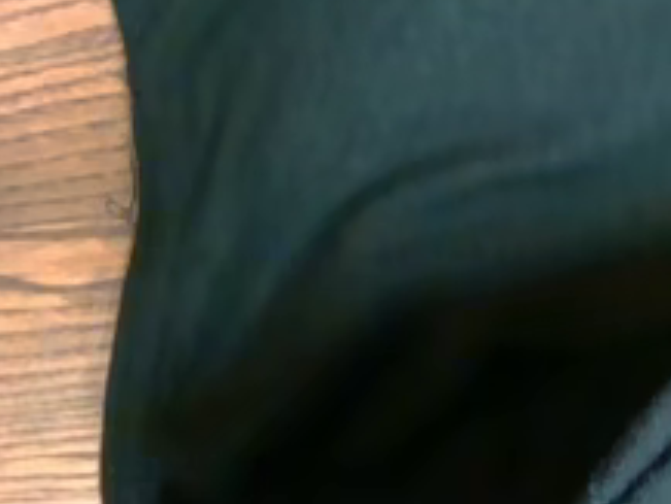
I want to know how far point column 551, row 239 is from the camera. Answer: Approximately 242 millimetres.
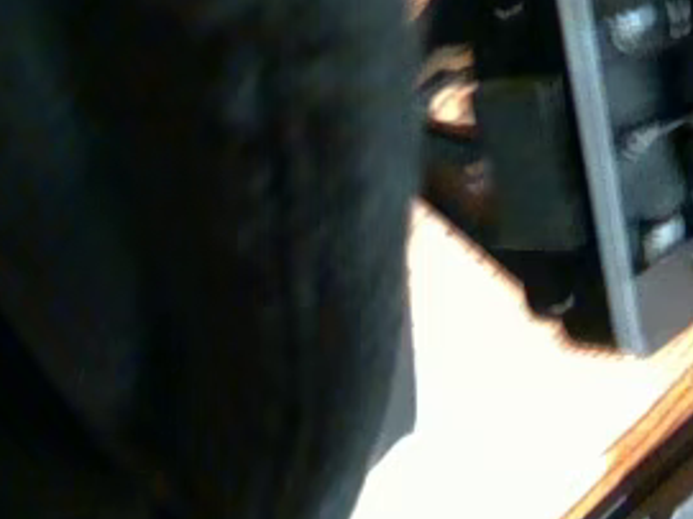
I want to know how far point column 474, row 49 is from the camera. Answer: Approximately 149 millimetres.
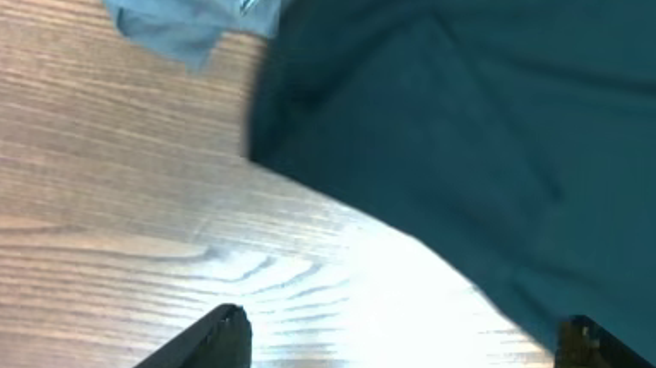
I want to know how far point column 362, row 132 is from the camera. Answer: Approximately 354 millimetres.
